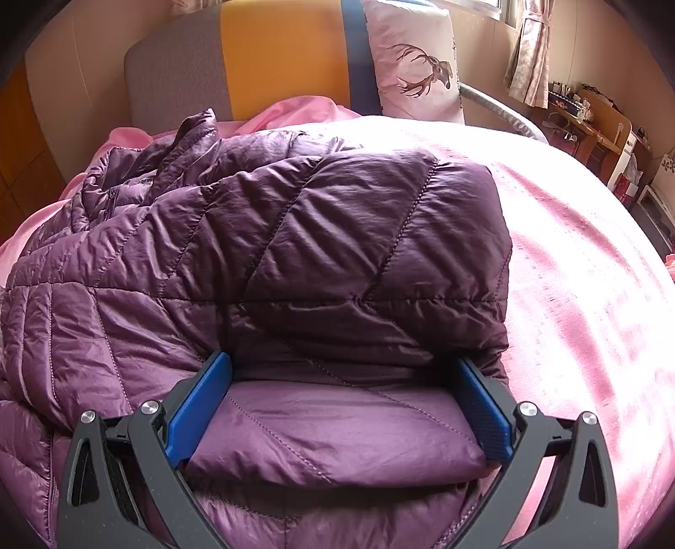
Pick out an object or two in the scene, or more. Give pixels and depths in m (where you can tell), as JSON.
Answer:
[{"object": "deer-print pillow", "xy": [417, 72], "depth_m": 0.577}, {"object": "pink bedspread", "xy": [591, 295]}]

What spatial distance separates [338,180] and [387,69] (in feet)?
2.63

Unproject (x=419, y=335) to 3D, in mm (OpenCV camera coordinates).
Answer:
(29, 18, 88)

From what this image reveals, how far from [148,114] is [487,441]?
107.1 cm

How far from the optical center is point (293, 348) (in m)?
0.10

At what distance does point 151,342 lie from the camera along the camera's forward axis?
3.76 inches

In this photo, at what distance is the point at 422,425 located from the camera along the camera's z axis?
0.07 metres

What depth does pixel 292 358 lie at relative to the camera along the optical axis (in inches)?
3.79

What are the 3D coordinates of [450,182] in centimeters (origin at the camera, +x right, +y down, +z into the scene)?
(4.8, -4.2, 9.6)

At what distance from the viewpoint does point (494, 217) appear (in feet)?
0.30

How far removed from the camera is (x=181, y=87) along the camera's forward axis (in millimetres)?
556

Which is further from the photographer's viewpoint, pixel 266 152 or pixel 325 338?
pixel 266 152

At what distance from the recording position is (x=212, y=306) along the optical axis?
104 mm

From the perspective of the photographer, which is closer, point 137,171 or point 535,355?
point 535,355

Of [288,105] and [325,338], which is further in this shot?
[288,105]

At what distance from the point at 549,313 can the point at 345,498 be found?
0.16 metres

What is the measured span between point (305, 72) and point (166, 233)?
0.83m

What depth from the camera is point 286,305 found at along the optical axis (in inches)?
3.59
